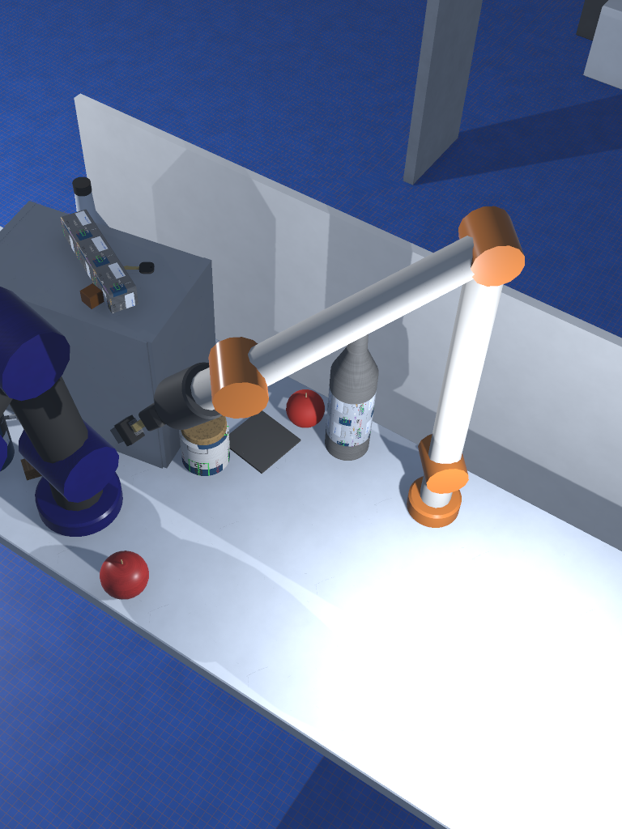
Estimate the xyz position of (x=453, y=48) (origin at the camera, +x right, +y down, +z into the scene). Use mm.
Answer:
(436, -1121, 3128)

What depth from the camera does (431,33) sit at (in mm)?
2956

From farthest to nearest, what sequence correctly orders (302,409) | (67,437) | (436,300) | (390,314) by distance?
(436,300)
(302,409)
(67,437)
(390,314)

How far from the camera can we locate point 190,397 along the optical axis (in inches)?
48.96

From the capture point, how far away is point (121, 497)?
1641 millimetres

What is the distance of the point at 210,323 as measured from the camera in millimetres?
1663

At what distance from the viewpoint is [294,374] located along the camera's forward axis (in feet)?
7.723

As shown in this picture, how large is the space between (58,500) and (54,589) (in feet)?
2.851

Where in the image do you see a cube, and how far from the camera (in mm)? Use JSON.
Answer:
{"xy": [91, 295], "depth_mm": 1483}

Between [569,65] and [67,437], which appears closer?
[67,437]

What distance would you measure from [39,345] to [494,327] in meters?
0.924

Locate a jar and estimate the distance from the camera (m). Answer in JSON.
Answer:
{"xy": [206, 447], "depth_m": 1.629}

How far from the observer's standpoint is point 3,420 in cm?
163.5

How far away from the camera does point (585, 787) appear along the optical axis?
4.568 feet

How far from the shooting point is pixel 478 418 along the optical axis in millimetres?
2088

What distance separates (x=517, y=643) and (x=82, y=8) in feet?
10.992

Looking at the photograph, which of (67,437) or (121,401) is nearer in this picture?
(67,437)

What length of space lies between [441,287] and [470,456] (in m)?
1.022

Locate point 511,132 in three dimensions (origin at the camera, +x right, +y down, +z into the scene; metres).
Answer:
(0.704, -0.992, 3.585)
